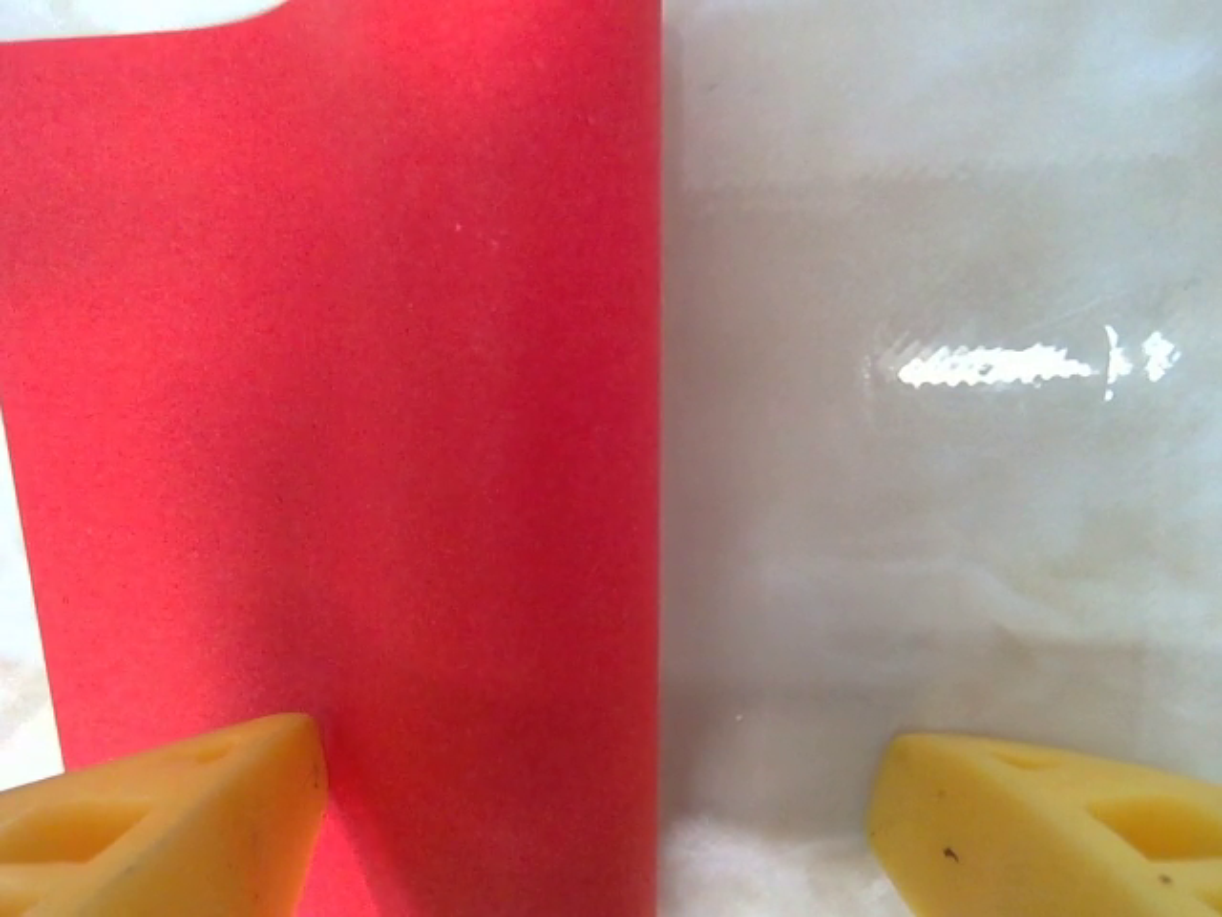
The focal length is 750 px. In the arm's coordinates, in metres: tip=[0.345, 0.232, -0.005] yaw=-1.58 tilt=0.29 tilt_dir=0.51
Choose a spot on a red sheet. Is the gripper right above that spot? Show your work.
Red sheet: pixel (329, 247)
Spot straight below the gripper: (616, 750)
Offset right in the image ≈ -0.027 m
Offset up in the image ≈ 0.059 m
Image right, in the arm's axes = (cos(yaw), sin(yaw)) = (cos(-1.58), sin(-1.58)) = (-0.009, -1.000)
Image up, in the arm's axes = (-sin(yaw), cos(yaw)) = (1.000, -0.009)
Move = offset right × image right + offset up × image up = -0.027 × (-0.009, -1.000) + 0.059 × (1.000, -0.009) = (0.059, 0.026) m
New position = tip + move = (0.345, 0.232) + (0.059, 0.026) = (0.404, 0.258) m
Length of the move = √(0.059² + 0.026²) = 0.064 m
Lined up (within 0.02 m)? 0.064 ≥ 0.02, so no
